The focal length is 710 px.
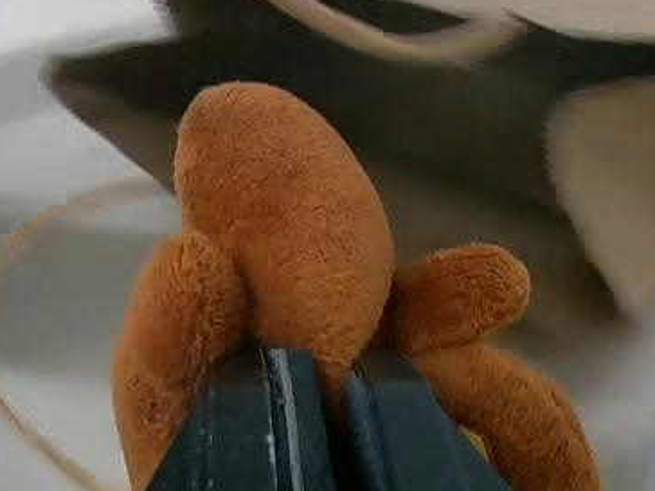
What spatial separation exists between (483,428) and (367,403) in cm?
2.9

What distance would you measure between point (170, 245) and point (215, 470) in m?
0.05

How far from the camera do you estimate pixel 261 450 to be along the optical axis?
6.6cm

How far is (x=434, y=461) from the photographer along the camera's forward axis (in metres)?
0.07

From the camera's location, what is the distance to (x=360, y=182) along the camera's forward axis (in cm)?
11.1

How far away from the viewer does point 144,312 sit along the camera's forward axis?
0.315 feet

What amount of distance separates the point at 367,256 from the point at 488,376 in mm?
24

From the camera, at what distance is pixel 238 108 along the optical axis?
0.12 metres

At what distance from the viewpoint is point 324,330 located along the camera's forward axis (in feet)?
0.30

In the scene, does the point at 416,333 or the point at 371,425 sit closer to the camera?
the point at 371,425

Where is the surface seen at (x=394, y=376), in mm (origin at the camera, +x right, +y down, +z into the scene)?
(8, 15, 82)

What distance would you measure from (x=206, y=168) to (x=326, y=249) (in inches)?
0.98

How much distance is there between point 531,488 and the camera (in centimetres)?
9.5

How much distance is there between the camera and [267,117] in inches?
4.49

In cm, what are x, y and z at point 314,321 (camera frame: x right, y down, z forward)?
(-0.2, 1.0, 9.2)

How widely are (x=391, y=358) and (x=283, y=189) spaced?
0.03 m

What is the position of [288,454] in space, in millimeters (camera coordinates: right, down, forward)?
(-4, 20, 67)

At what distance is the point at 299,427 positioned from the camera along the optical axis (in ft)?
0.23
